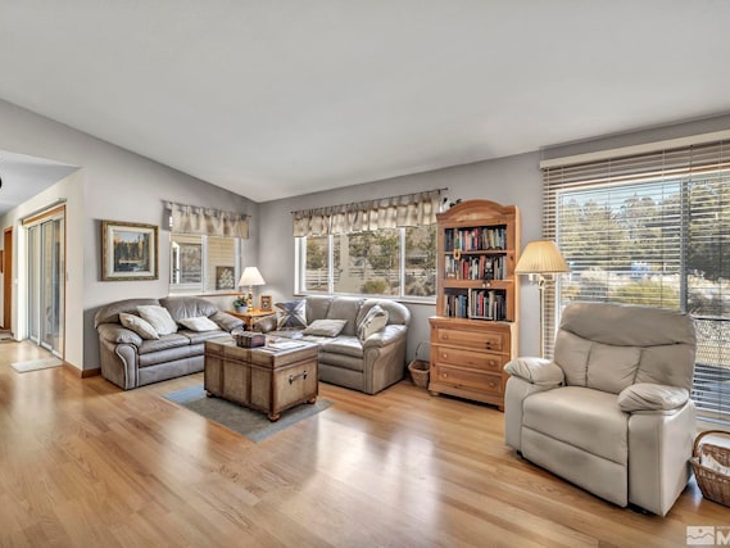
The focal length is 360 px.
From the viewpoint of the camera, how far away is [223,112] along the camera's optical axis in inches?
135

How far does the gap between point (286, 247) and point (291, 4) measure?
409 centimetres

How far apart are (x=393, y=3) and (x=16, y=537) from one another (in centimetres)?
339

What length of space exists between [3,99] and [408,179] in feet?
14.7

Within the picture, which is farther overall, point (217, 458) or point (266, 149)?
point (266, 149)

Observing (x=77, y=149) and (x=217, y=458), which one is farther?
(x=77, y=149)

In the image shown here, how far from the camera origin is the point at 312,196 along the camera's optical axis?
5609 mm

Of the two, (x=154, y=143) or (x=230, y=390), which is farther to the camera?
(x=154, y=143)

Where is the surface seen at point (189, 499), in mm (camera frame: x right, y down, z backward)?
(-997, 1279, -1993)

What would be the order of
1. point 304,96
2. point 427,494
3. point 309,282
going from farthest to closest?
point 309,282, point 304,96, point 427,494

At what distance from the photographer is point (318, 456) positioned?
2.50 metres

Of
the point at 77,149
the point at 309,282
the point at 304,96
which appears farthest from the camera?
the point at 309,282

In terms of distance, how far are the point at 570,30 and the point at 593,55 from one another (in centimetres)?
32

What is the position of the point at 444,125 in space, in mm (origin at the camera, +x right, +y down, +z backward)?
(726, -1367, -3304)

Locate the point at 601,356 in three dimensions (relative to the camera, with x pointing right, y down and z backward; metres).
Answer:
(1.70, 0.59, -2.63)

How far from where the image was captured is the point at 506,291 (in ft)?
11.8

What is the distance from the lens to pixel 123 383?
375 cm

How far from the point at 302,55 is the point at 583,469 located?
3.23 metres

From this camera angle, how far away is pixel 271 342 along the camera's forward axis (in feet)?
11.6

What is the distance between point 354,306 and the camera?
474cm

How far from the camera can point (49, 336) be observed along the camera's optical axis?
17.6ft

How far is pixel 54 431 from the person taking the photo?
9.13ft

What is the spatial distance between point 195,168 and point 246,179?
706 mm
